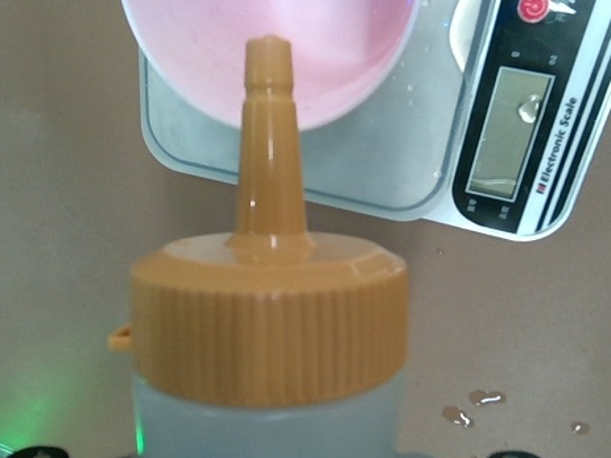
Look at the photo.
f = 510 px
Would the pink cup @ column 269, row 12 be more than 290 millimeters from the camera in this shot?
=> no
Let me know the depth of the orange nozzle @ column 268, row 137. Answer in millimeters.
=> 88 millimeters
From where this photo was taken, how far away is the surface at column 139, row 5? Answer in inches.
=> 5.2 inches
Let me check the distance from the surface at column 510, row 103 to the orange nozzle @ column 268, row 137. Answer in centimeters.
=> 15.3 centimeters
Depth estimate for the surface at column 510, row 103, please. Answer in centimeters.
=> 20.6 centimeters
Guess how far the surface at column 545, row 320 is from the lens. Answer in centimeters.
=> 26.0 centimeters
